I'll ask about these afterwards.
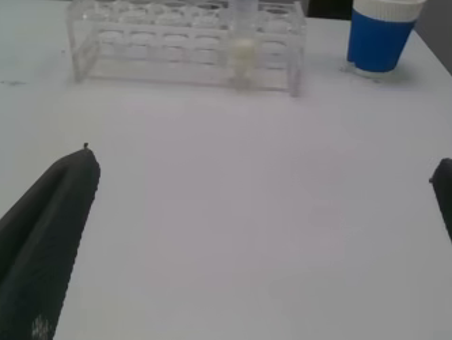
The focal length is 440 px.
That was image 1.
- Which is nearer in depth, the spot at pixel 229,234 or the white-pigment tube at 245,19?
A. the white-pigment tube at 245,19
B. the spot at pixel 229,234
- B
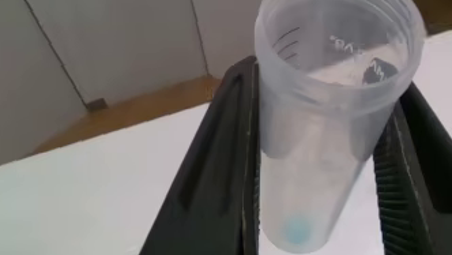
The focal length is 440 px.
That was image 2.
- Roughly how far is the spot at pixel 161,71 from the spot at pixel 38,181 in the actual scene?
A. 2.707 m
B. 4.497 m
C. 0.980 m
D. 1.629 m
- C
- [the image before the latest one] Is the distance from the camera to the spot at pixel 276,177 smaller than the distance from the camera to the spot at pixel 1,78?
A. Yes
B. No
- A
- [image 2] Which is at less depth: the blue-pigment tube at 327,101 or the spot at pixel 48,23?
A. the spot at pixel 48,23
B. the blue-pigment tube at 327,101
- B
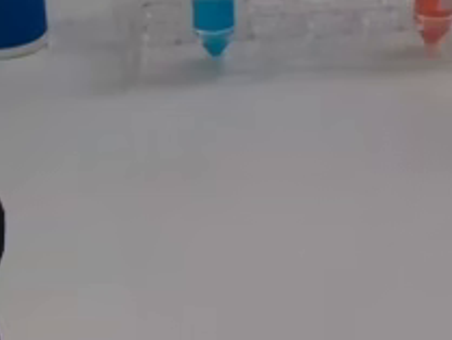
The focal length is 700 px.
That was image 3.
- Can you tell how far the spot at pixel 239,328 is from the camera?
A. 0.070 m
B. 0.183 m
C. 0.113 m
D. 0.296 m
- D
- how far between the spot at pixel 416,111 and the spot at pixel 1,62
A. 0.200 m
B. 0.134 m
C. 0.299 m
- C
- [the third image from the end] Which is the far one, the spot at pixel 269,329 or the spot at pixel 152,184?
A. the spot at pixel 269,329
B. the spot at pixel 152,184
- B
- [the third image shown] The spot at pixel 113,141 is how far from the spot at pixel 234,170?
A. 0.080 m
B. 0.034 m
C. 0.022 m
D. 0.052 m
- A
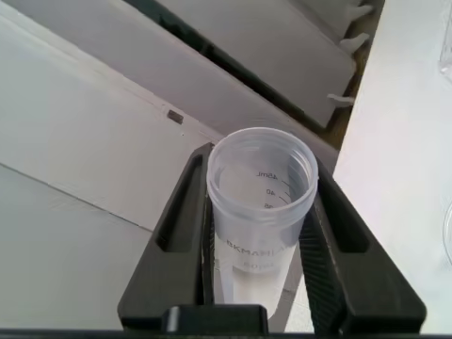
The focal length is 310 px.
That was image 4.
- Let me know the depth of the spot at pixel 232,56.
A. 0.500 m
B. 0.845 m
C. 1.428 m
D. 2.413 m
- C
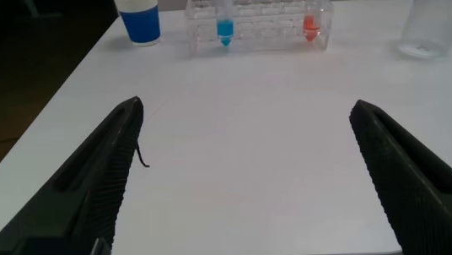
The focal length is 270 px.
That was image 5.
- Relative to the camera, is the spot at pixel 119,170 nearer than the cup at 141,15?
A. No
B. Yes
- B
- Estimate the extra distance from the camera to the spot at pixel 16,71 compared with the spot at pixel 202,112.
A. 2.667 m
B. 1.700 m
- B
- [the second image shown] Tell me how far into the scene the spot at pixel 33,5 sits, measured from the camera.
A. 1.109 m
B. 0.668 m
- A
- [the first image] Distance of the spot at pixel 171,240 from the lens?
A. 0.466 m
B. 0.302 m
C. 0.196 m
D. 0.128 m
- B
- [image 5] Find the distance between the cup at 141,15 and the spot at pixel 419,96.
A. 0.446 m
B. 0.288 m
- A
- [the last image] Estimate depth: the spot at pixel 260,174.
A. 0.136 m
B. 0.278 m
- B
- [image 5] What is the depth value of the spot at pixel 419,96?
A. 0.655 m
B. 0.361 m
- B
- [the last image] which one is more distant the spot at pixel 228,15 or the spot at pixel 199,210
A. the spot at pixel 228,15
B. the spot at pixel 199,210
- A
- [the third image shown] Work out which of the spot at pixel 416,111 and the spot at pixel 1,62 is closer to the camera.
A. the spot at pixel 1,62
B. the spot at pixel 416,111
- B
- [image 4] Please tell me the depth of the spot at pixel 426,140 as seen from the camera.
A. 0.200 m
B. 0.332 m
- B
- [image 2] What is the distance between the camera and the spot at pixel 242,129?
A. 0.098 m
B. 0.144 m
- A
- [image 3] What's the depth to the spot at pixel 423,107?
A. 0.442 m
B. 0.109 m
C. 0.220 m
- A
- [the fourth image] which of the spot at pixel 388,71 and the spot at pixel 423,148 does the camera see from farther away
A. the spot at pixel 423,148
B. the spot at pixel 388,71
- B
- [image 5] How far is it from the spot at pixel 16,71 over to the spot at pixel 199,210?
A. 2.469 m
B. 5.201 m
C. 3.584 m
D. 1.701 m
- A
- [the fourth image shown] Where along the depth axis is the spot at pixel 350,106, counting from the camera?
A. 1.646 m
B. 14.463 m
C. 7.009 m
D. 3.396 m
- A
